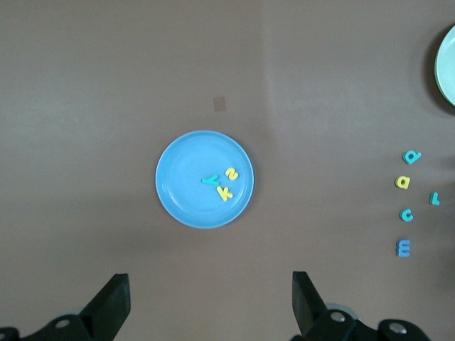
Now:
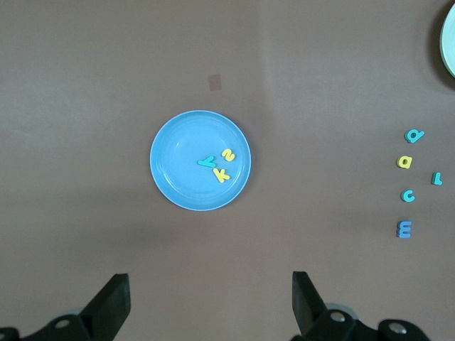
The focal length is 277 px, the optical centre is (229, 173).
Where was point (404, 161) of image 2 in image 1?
[403, 181]
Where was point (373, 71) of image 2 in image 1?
[372, 95]
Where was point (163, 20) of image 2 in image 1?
[171, 44]
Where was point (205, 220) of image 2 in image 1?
[208, 237]
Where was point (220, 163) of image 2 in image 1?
[223, 181]
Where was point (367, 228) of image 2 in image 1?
[366, 246]
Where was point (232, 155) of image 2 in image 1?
[235, 174]
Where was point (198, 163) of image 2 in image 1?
[202, 181]
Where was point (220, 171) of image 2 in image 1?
[223, 189]
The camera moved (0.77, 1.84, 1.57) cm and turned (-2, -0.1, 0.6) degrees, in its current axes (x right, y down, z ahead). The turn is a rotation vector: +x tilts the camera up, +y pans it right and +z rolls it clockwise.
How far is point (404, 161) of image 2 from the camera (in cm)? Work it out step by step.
Match in image 1: (403, 181)
Lens distortion: small
With the camera's turn undone = (403, 181) rotated by (2, 0.1, -0.6) degrees = (404, 170)
Disparity in y = 170 - 161 = 9 px, too small to triangulate
Estimated depth ≈ 56.4 cm
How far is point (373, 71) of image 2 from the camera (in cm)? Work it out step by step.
Match in image 1: (372, 95)
Lens distortion: small
With the camera's turn undone = (372, 95) rotated by (2, 0.1, -0.6) degrees = (373, 83)
Disparity in y = 83 - 71 = 12 px
Pixels from centre = 83 - 173 = -90 px
Depth = (focal length · move down - pixels from centre · move ahead) / disparity = (277 · 1.84 - (-90) · 1.57) / 12 = (509.68 - (-141.3)) / 12 = 650.98 / 12 = 54.2 cm
